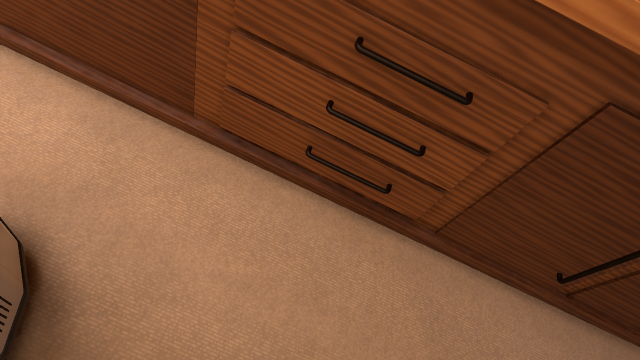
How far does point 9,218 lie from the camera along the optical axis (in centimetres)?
99.1

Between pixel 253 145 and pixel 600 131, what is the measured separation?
0.955 metres

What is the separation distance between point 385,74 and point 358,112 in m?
0.144

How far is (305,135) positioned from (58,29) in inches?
32.69

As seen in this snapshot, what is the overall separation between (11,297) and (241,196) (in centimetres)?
61.6

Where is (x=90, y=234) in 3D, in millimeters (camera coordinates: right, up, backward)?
(-626, -149, -1029)

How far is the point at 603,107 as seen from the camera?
0.790 meters

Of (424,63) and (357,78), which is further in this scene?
(357,78)

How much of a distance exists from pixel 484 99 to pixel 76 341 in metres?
1.108

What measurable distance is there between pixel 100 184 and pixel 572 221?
4.443 feet

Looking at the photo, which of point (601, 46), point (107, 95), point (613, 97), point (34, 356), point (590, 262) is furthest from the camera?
point (107, 95)

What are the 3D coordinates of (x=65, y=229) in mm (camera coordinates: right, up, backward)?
(-686, -133, -1017)

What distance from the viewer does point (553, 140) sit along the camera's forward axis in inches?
35.23

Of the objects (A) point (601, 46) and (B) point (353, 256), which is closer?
(A) point (601, 46)

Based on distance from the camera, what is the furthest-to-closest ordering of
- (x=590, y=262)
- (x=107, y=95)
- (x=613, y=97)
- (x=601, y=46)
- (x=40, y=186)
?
(x=107, y=95), (x=590, y=262), (x=40, y=186), (x=613, y=97), (x=601, y=46)

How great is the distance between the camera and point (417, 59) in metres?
0.834

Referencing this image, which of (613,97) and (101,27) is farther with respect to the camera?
(101,27)

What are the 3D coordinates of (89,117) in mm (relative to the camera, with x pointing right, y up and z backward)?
(-739, 200, -1210)

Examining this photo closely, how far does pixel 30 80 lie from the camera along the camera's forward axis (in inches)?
47.88

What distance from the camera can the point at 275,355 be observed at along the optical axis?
39.75 inches

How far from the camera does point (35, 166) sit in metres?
1.080

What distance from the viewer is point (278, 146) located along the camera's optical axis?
1.223 metres

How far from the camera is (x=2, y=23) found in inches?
48.35
